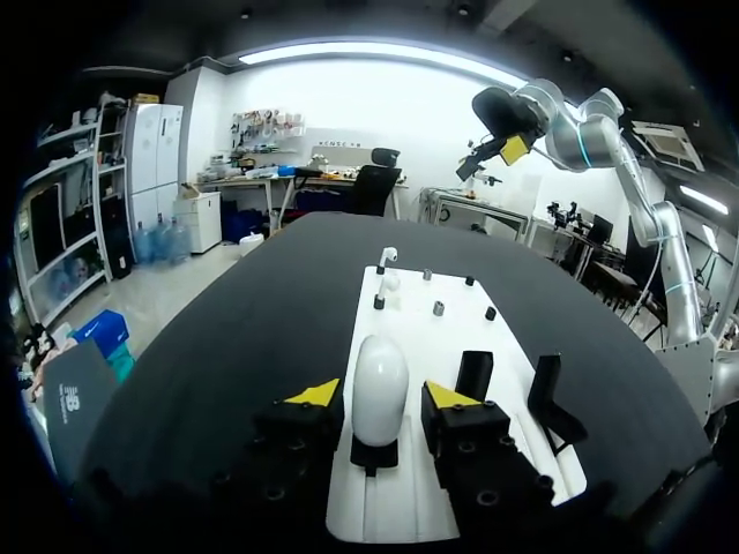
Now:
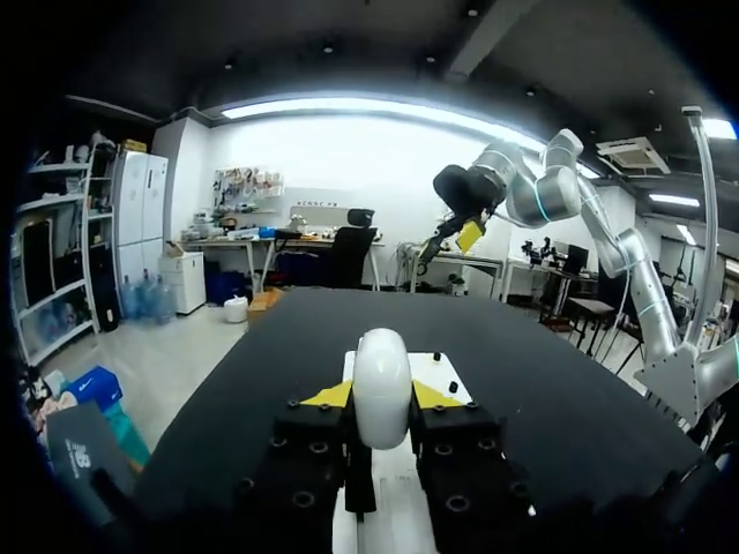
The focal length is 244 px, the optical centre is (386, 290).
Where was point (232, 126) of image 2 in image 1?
[250, 71]
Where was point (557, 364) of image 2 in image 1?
[587, 315]
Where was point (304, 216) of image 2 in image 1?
[325, 156]
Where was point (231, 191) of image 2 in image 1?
[250, 132]
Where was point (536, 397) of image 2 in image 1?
[570, 343]
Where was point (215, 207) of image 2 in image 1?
[233, 148]
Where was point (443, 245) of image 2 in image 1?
[468, 193]
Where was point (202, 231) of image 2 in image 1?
[219, 172]
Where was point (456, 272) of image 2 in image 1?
[479, 223]
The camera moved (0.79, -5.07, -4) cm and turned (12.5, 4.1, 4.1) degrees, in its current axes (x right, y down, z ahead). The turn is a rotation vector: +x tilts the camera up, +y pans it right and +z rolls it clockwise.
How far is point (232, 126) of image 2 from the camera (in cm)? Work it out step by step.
In image 1: (250, 71)
Lens distortion: too large to triangulate
Depth ≈ 248.9 cm
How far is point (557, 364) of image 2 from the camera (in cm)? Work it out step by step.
In image 1: (587, 315)
Lens distortion: too large to triangulate
Depth ≈ 36.4 cm
